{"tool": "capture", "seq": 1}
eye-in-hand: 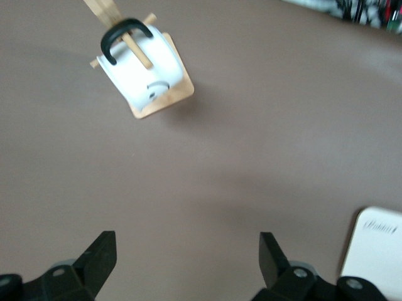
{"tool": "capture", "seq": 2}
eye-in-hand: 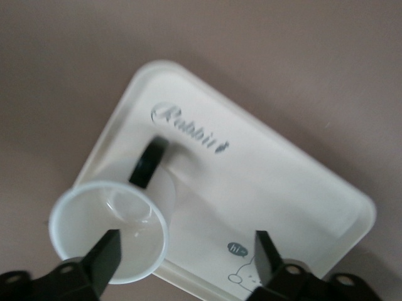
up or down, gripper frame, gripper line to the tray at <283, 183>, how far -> up by 2.1 centimetres
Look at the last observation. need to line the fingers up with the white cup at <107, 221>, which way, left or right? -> left
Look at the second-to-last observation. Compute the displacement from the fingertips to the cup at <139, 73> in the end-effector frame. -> left by 7.1 centimetres; up by 15.1 centimetres; forward by 16.1 centimetres
